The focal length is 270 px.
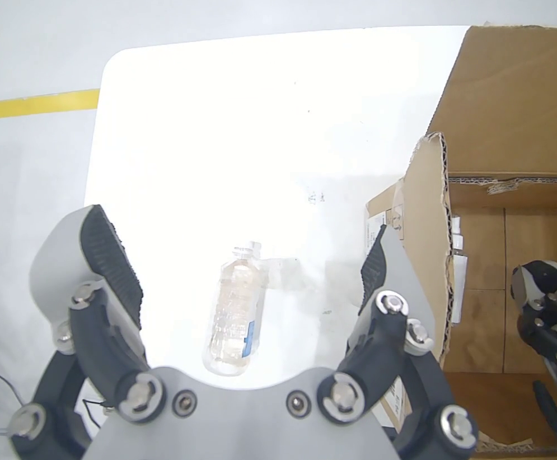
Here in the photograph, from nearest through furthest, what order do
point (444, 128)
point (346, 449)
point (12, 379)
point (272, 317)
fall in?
point (346, 449) < point (444, 128) < point (272, 317) < point (12, 379)

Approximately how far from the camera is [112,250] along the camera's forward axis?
0.097m

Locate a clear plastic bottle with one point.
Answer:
(234, 317)

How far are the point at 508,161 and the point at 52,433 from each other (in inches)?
12.42

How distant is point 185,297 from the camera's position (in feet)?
1.369

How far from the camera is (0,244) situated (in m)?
1.090

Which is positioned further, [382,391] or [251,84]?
[251,84]

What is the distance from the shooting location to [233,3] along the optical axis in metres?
1.077

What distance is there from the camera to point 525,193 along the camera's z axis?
289mm

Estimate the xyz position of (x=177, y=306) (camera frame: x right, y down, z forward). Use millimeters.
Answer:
(-162, 123, 417)

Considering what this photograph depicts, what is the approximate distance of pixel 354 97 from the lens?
1.362 ft

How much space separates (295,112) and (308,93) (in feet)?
0.118

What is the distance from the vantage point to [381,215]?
1.025 feet

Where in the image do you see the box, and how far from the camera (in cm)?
[513, 101], 18.2 cm

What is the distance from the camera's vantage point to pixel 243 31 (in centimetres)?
106.8

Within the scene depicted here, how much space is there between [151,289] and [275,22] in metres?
1.184

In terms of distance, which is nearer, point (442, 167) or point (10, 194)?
point (442, 167)

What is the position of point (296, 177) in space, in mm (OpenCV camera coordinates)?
(28, -81, 416)

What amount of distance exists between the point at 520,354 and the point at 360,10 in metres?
1.246
